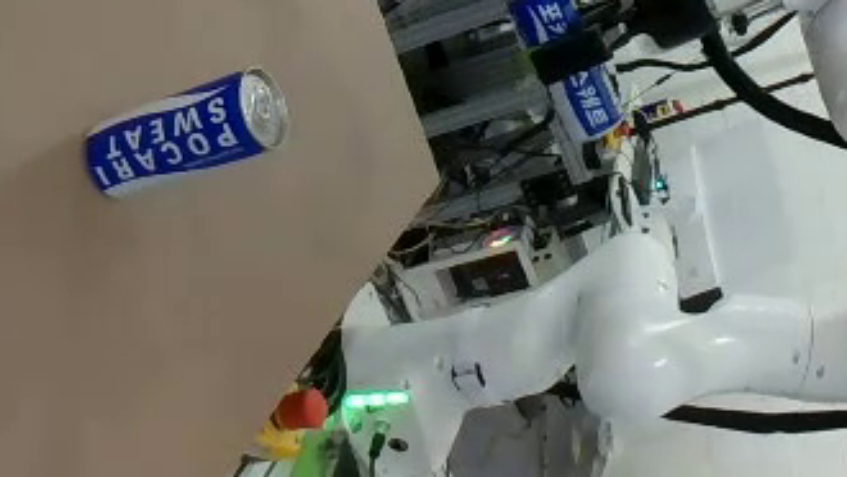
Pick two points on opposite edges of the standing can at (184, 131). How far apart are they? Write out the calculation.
Physical size ≈ 4.7 cm
Endpoints: (174, 95), (196, 169)
Apparent size = √((196 − 174)² + (169 − 95)²) = 77 px
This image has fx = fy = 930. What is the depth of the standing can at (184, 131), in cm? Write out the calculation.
Distance from the camera = focal length × physical size ÷ apparent size = 930 × 4.7 ÷ 77 = 56.8 cm
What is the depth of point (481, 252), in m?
3.029
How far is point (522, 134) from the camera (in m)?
2.845
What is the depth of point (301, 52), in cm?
89.2
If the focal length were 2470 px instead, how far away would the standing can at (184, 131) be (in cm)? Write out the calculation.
Distance from the camera = focal length × physical size ÷ apparent size = 2470 × 4.7 ÷ 77 = 150.8 cm
